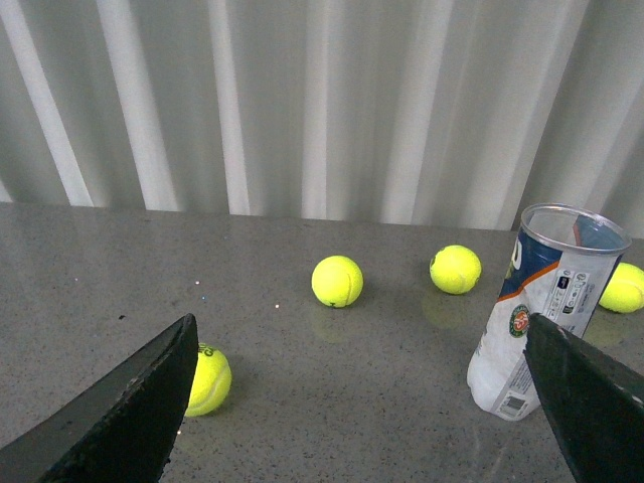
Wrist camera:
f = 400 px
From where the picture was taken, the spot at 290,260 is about 0.629 meters away.
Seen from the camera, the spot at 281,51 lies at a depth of 0.607 meters.
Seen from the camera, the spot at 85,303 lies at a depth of 0.516 meters.
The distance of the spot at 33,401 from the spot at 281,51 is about 0.545 meters.
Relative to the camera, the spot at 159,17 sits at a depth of 0.584 meters.
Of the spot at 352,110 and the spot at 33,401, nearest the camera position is the spot at 33,401.
